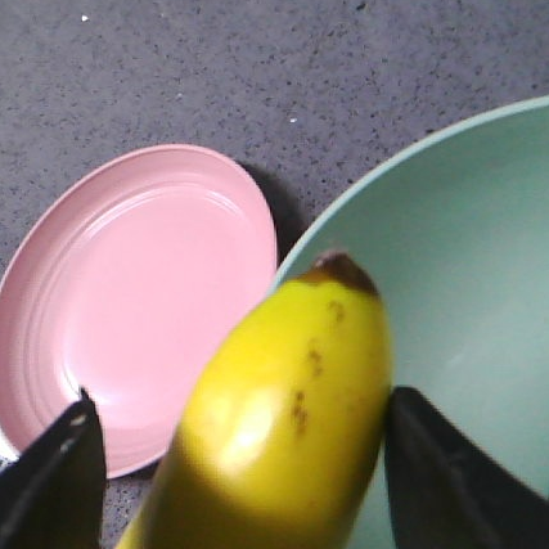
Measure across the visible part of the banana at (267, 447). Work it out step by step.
Physical size: about 3.2 cm
Edge pixels: (186, 405), (362, 497)
Size in the image = sqrt((362 - 186)^2 + (497 - 405)^2) = 199 px
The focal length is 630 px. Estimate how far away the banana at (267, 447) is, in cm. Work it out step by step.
Distance from the camera = focal length * physical size / size in the image = 630 * 3.2 / 199 = 10.1 cm
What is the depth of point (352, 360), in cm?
10.2
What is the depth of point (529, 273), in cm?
23.0
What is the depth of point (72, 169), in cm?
47.1
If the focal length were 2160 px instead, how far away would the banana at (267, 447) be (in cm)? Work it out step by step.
Distance from the camera = focal length * physical size / size in the image = 2160 * 3.2 / 199 = 34.7 cm
